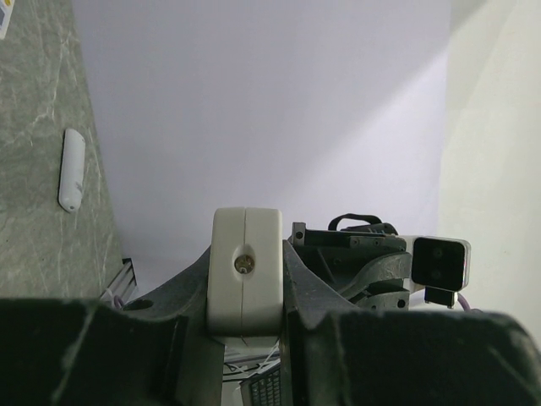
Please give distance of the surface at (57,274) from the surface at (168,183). The vector from the surface at (57,274) to the surface at (168,183) has a length of 0.350 m.
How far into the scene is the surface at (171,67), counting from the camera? The surface at (171,67) is at a depth of 0.734 m.
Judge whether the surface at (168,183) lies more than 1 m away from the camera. no
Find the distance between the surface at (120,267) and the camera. Measured from the camera, the surface at (120,267) is 0.740 m away.
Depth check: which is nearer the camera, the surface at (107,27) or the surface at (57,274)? Between the surface at (57,274) and the surface at (107,27), the nearer to the camera turns out to be the surface at (57,274).
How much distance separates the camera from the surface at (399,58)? The distance between the lens and the surface at (399,58) is 0.814 m.
